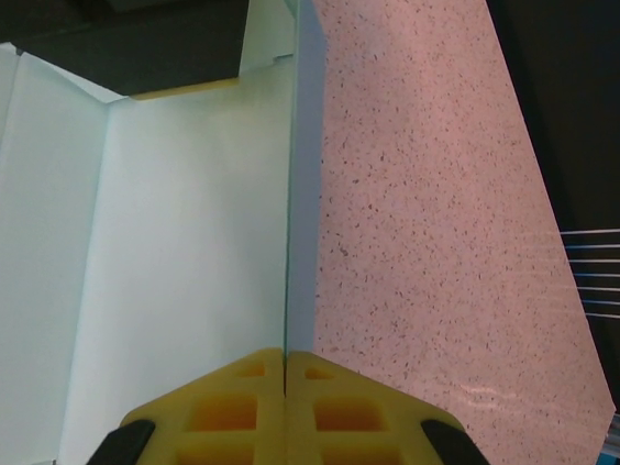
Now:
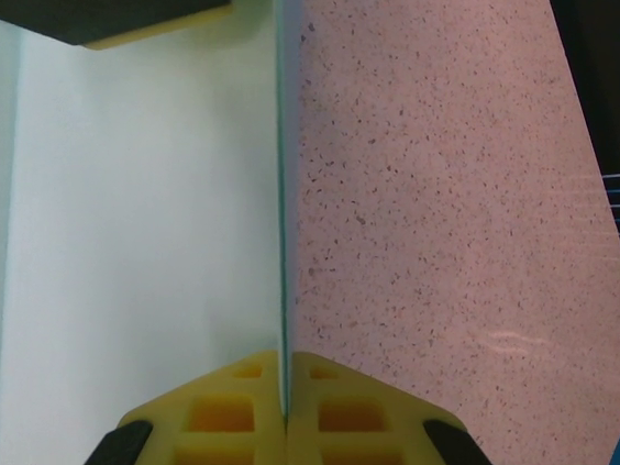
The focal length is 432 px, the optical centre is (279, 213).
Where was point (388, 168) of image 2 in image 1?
[369, 207]
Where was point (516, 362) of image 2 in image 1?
[485, 402]
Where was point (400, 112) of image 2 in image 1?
[381, 158]
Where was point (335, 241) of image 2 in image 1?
[320, 269]
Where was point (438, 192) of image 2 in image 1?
[413, 233]
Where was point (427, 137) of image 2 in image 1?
[404, 182]
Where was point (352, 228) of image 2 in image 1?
[336, 258]
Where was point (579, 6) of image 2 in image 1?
[535, 81]
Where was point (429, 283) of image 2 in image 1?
[404, 316]
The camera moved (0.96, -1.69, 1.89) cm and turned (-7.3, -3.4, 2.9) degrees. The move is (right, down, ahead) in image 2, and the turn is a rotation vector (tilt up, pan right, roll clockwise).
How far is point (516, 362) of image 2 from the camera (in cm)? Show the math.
In image 1: (485, 402)
Lens distortion: small
With the camera's turn undone = (485, 402) rotated by (7.3, 3.4, -2.9) degrees = (515, 333)
Shift in y = 333 - 362 = -29 px
Pixels from centre = 333 - 213 = 120 px
Depth = (focal length × move down - pixels from centre × move ahead) / shift = (432 × (-1.69) - 120 × 1.89) / (-29) = (-730.08 - 226.8) / (-29) = -956.88 / (-29) = 33.0 cm
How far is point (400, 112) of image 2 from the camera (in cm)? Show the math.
In image 1: (381, 158)
Lens distortion: small
With the camera's turn undone = (381, 158) rotated by (7.3, 3.4, -2.9) degrees = (407, 93)
Shift in y = 93 - 112 = -19 px
Pixels from centre = 93 - 213 = -120 px
Depth = (focal length × move down - pixels from centre × move ahead) / shift = (432 × (-1.69) - (-120) × 1.89) / (-19) = (-730.08 - (-226.8)) / (-19) = -503.28 / (-19) = 26.5 cm
